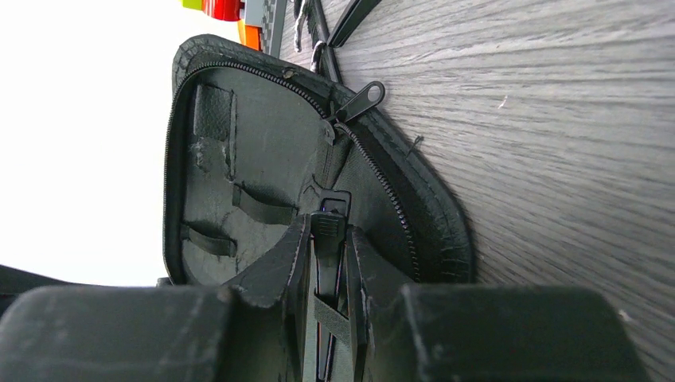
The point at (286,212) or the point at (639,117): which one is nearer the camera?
the point at (639,117)

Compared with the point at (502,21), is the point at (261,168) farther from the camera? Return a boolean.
true

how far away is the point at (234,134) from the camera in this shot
about 0.19m

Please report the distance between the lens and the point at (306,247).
about 0.12m

